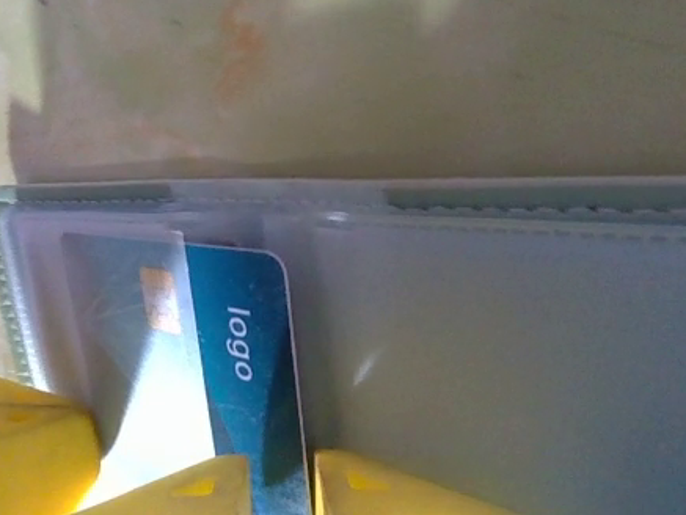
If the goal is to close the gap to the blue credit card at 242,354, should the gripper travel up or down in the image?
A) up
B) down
A
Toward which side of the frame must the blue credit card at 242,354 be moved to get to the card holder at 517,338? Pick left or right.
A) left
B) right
B
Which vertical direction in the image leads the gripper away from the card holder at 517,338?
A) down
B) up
A
